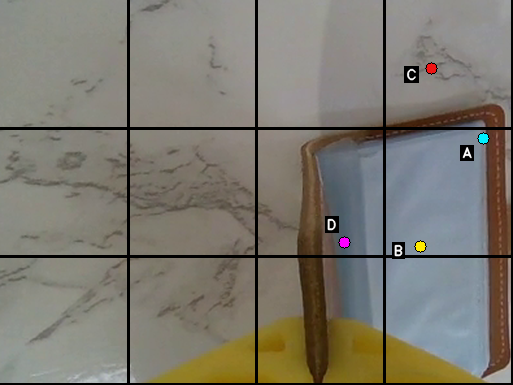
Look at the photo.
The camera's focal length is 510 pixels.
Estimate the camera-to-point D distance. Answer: 149mm
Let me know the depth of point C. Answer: 162mm
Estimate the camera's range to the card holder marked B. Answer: 162mm
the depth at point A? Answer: 168mm
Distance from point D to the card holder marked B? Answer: 30mm
